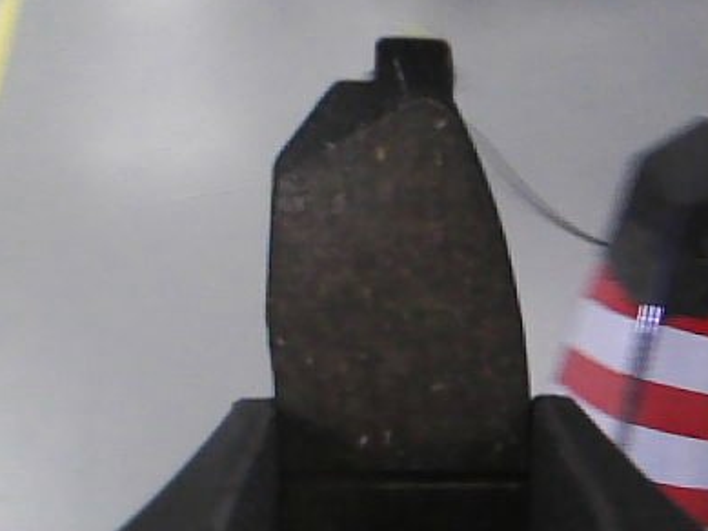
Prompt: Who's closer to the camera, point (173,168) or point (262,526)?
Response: point (262,526)

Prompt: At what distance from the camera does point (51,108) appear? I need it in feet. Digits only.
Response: 7.4

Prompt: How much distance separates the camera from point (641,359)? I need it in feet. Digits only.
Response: 3.0

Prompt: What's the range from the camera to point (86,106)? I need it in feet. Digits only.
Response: 7.4

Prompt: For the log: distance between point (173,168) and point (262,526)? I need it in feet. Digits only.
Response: 6.5

